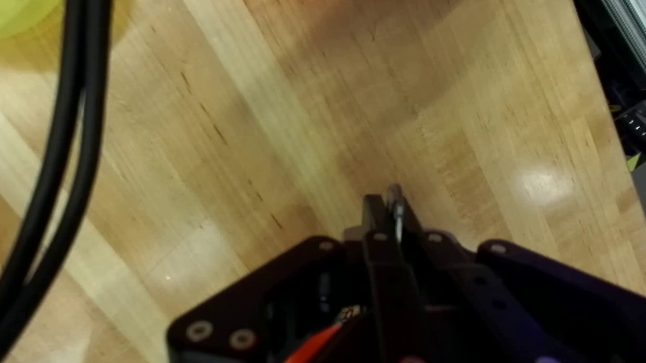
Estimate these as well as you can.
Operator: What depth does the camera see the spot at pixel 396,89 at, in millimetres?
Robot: The spot at pixel 396,89 sits about 225 mm away.
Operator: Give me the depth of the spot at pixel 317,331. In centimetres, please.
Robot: The depth is 11.7 cm.
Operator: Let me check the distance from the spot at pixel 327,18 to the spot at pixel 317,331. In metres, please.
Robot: My estimate is 0.163 m.
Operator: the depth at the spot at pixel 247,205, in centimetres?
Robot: Looks like 22.0 cm.
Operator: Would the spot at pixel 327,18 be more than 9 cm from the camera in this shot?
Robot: yep
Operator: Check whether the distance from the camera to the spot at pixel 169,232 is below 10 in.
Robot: yep
